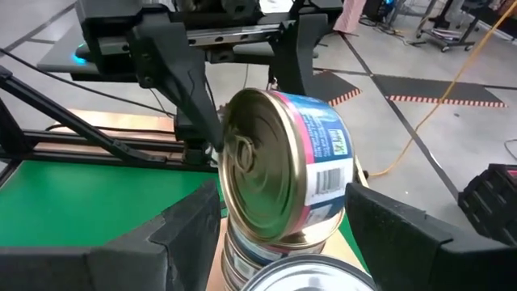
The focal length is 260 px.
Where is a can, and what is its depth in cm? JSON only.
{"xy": [286, 156], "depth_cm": 11.9}
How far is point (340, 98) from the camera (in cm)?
240.7
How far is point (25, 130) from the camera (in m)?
0.560
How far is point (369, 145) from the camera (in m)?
1.985
